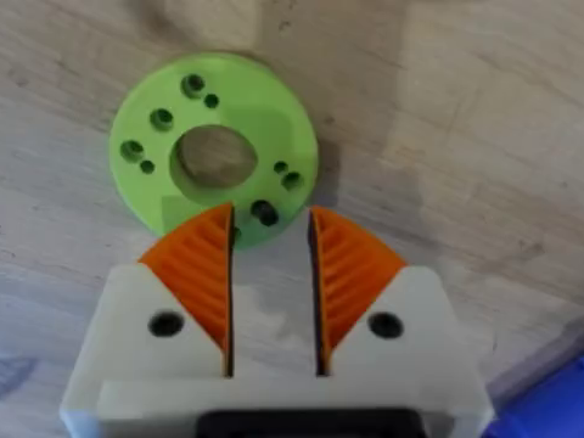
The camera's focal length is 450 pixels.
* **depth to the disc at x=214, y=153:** 0.20 metres
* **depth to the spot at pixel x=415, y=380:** 0.10 metres
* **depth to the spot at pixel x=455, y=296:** 0.26 metres
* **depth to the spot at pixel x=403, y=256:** 0.24 metres
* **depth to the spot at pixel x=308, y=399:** 0.10 metres
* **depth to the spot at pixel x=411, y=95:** 0.20 metres
